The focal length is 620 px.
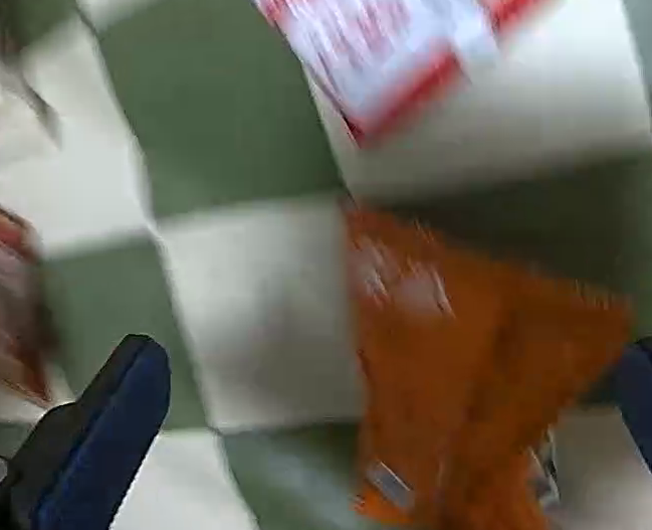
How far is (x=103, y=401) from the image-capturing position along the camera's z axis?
0.312 ft

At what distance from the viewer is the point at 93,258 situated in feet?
0.72

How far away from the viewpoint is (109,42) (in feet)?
0.61

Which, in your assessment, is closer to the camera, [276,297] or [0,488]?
[0,488]

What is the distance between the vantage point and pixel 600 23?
0.490 ft

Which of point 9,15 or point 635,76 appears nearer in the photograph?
point 635,76

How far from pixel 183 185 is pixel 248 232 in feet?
0.09

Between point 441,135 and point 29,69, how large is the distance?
150 mm

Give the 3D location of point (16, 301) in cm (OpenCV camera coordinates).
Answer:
(-12.8, 1.8, 23.3)

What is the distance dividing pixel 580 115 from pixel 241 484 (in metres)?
0.18

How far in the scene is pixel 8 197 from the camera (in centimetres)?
22.4

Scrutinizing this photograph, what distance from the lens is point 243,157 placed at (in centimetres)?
18.8

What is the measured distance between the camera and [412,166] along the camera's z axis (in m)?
0.17

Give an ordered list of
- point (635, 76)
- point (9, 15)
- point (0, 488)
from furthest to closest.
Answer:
point (9, 15)
point (635, 76)
point (0, 488)

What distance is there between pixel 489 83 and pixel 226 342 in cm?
12.2

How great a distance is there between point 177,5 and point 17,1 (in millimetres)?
76

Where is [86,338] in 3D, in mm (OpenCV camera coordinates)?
(-94, 31, 231)

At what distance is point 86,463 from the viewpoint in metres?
0.09

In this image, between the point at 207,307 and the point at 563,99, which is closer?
the point at 563,99

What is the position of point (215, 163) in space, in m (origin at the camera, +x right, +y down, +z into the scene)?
(-0.035, -0.031, 0.192)

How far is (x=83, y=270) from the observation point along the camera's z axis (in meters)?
0.22

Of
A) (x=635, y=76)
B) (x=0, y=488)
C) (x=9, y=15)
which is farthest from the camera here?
(x=9, y=15)
